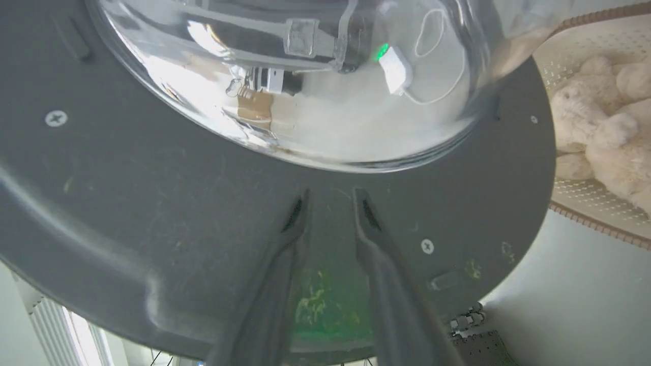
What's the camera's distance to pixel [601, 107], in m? I'd say 0.294 meters.
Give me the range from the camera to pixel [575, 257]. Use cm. Pixel [575, 257] sits about 40.8 centimeters away.
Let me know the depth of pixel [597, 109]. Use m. I'd estimate 0.292 meters.
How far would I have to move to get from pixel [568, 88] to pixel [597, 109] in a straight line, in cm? About 5.3 centimeters.
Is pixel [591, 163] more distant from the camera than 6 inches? Yes.
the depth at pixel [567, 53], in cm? Close to 35.1 centimeters.
